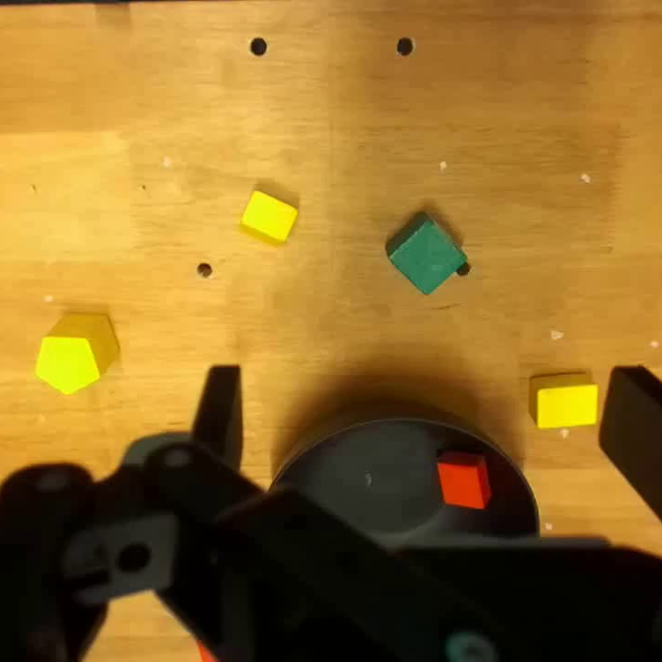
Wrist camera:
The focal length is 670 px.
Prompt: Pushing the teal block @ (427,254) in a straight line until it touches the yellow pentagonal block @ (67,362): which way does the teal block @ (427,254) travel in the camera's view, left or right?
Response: left

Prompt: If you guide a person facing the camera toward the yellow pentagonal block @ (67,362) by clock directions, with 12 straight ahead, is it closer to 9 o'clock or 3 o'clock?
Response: 3 o'clock

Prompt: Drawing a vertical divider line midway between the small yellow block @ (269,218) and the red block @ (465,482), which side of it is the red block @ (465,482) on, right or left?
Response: right

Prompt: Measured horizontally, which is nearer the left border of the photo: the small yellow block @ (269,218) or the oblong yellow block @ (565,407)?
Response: the small yellow block

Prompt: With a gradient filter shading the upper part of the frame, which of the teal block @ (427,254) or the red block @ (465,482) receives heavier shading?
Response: the teal block

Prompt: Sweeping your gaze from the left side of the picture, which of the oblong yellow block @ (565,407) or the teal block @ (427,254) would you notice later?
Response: the oblong yellow block

